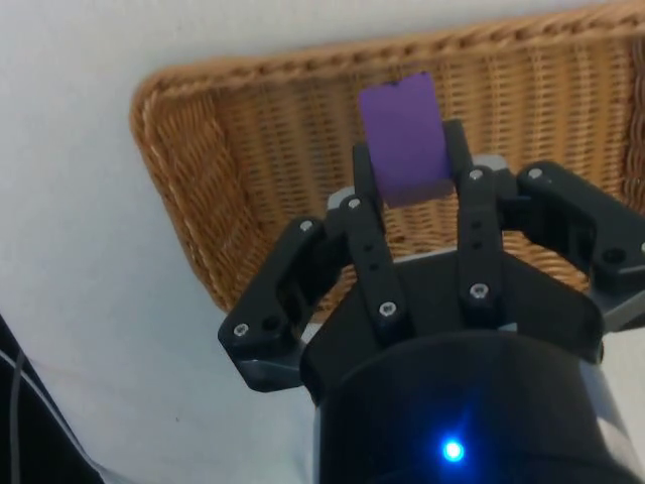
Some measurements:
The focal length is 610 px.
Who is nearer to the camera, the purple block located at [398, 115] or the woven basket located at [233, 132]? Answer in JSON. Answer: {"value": "purple block"}
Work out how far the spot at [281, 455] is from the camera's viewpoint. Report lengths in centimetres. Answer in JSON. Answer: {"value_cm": 62.8}
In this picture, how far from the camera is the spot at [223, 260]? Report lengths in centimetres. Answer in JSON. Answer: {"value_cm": 40.3}
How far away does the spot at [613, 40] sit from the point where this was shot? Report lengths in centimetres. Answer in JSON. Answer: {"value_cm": 33.2}
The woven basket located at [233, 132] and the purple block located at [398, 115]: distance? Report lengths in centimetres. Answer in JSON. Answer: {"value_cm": 19.9}
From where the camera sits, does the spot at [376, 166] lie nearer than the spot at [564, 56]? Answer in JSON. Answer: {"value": true}
